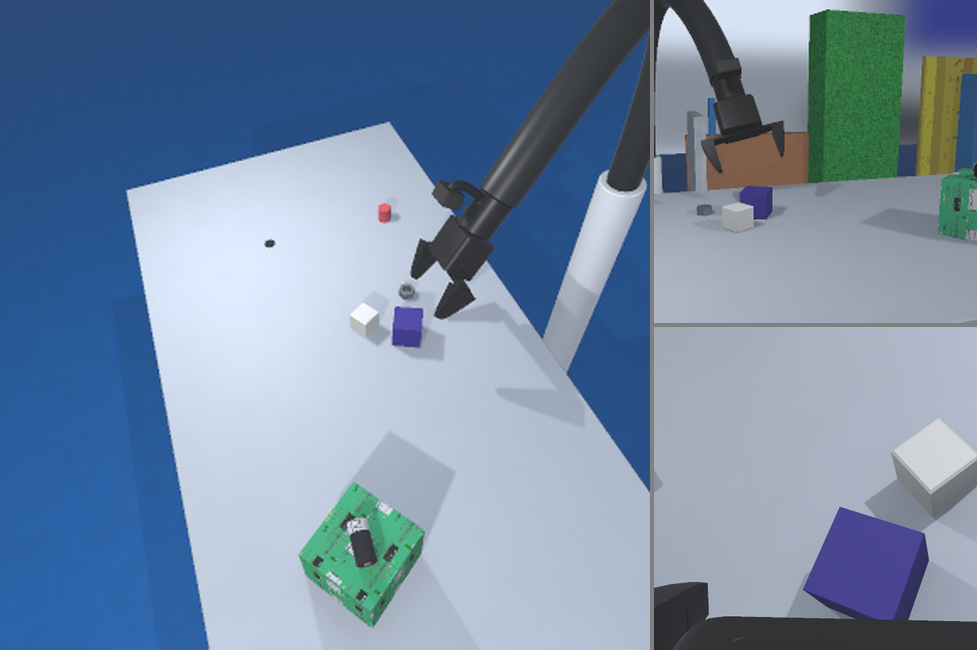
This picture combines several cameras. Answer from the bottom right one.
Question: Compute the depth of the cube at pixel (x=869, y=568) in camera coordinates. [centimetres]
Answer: 20.2 centimetres

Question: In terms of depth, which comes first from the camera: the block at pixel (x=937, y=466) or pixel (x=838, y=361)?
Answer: the block at pixel (x=937, y=466)

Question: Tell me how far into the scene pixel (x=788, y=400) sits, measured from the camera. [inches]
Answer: 13.0 inches

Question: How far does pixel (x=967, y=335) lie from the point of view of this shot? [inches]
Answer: 12.1 inches

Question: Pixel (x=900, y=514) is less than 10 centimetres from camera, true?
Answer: no

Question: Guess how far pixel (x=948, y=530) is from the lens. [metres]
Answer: 0.246 metres

